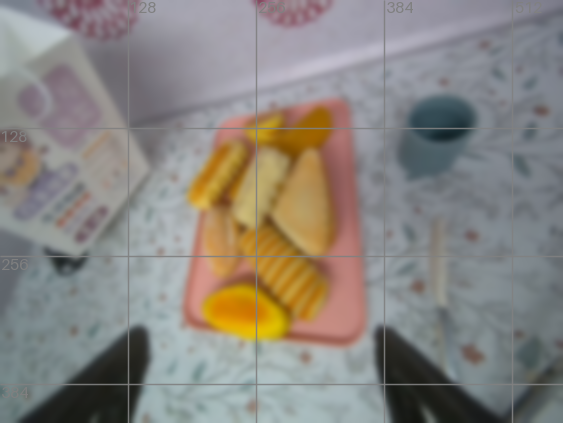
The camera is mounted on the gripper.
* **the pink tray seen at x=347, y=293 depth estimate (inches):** 13
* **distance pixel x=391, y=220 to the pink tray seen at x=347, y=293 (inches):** 5
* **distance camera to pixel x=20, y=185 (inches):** 11
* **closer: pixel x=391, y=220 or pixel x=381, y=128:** pixel x=391, y=220
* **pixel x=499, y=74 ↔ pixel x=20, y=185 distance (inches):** 28
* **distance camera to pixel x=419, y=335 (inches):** 11
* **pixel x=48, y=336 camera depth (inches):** 16
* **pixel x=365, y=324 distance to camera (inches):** 12
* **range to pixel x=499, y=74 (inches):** 15
